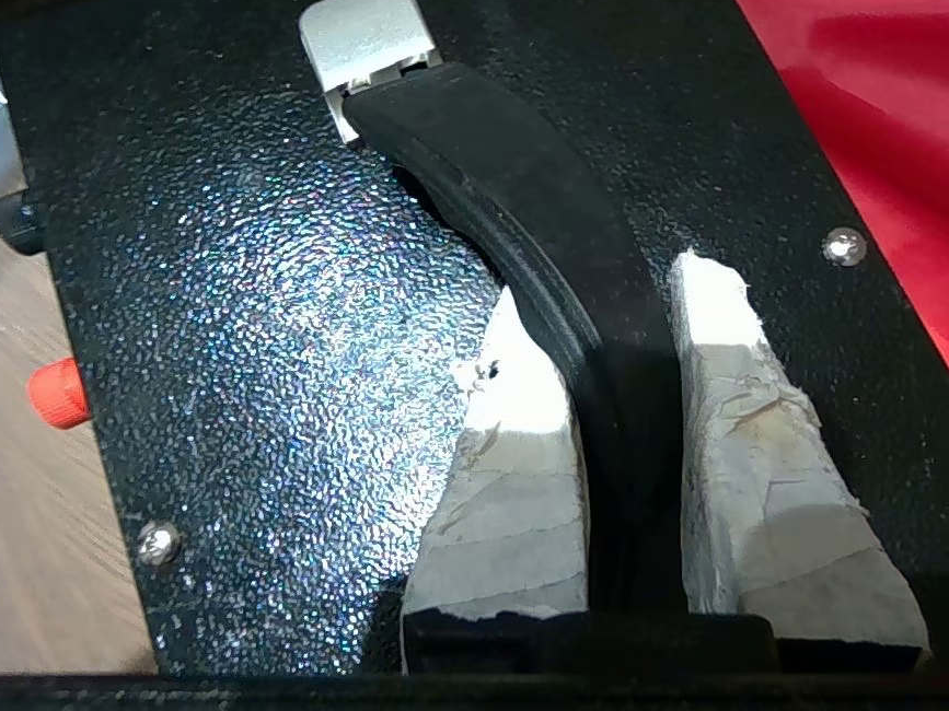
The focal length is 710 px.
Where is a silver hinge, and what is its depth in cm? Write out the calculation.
Location: (362, 33)
Edge pixels: (320, 79), (429, 36)
Size in pixels = √((429 − 320)² + (79 − 36)²) = 117 px
Real size ≈ 2.7 cm
Depth = focal length × real size / size in pixels = 710 × 2.7 / 117 = 16.4 cm
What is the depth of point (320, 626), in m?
0.137
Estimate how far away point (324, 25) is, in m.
0.164
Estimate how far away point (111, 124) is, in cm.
16.4
